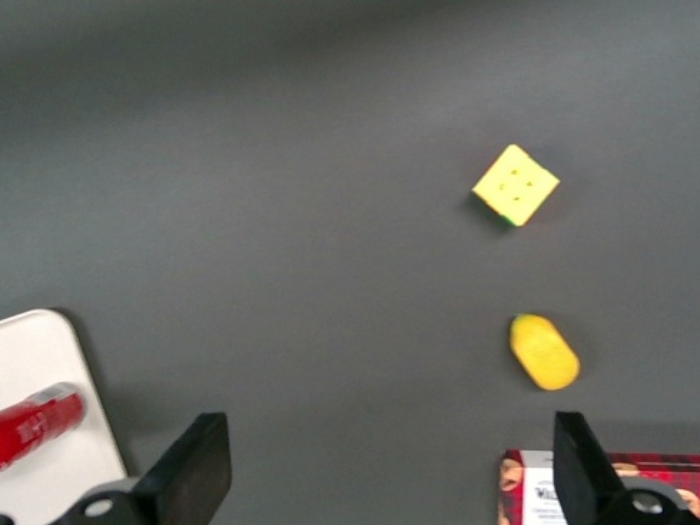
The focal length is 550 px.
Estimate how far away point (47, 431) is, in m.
0.545
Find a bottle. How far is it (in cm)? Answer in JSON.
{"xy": [15, 435], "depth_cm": 50.5}
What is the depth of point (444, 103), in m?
0.568
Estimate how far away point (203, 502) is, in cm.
12.7
